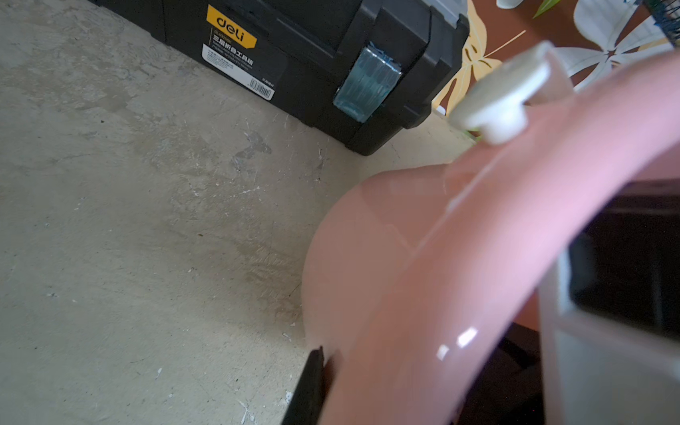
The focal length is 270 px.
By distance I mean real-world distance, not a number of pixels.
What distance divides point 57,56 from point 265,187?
8.82 inches

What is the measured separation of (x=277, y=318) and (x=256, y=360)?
0.039 m

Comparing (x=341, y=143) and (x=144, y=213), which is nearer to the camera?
(x=144, y=213)

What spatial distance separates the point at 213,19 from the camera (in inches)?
10.63

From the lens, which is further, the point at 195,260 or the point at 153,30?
the point at 153,30

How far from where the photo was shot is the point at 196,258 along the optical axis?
0.256 meters

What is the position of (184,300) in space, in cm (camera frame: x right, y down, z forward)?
(-13.9, 7.4, 24.0)

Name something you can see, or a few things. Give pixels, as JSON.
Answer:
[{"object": "white handle lug", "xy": [500, 98]}]

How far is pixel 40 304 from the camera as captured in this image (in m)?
0.199

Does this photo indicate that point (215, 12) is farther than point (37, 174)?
Yes

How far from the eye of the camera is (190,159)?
28.4cm

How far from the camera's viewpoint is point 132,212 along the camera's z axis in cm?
24.5

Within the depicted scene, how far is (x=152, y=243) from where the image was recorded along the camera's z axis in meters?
0.243

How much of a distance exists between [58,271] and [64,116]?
0.134 m

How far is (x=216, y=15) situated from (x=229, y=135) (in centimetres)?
10.9

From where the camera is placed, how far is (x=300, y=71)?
11.65 inches

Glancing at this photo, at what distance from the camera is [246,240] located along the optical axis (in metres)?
0.283

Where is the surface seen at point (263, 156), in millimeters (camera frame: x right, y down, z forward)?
(-93, -63, 325)
